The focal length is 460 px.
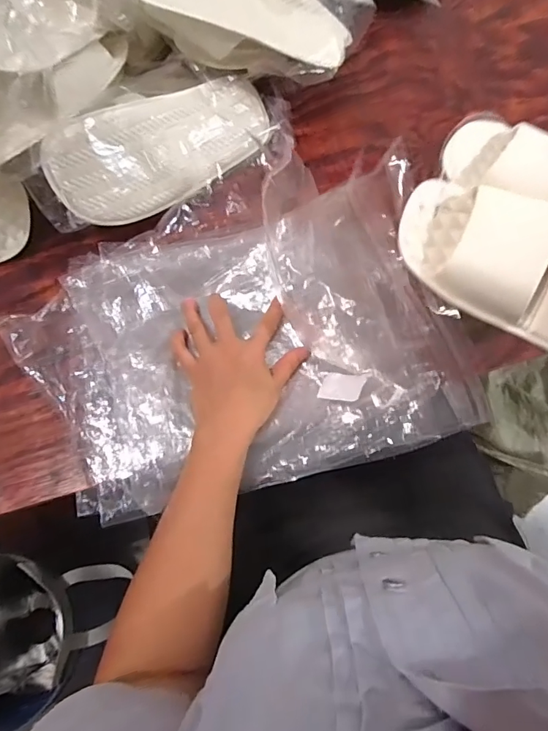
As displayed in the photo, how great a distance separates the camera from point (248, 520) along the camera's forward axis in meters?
0.458

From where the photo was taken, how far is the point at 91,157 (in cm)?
48.6

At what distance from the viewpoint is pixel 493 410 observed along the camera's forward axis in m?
0.954

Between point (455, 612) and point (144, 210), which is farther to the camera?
point (144, 210)

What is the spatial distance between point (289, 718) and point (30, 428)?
37.7 cm

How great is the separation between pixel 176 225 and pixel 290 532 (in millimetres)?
359

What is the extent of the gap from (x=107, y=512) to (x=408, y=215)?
39.4cm

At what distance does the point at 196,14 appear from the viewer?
486 millimetres

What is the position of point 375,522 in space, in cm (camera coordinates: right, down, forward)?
(11.0, 17.1, 50.0)

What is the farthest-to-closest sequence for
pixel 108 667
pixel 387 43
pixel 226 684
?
1. pixel 387 43
2. pixel 108 667
3. pixel 226 684

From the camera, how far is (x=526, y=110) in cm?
63.4

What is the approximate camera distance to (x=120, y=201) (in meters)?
0.511

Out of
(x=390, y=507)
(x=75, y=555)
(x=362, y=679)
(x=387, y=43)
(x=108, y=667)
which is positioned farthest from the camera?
(x=75, y=555)

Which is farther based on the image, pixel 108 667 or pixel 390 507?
pixel 390 507

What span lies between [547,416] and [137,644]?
898 mm

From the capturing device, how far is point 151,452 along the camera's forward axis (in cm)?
47.0

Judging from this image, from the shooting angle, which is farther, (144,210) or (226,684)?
(144,210)

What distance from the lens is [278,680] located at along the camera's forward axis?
248 mm

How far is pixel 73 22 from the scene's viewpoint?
18.46 inches

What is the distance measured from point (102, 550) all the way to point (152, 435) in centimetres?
90.7

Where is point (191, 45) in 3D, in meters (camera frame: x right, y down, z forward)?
(-0.092, -0.358, 0.526)

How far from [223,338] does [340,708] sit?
0.341 meters

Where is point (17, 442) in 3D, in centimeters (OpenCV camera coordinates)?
(-26.0, 7.8, 47.2)
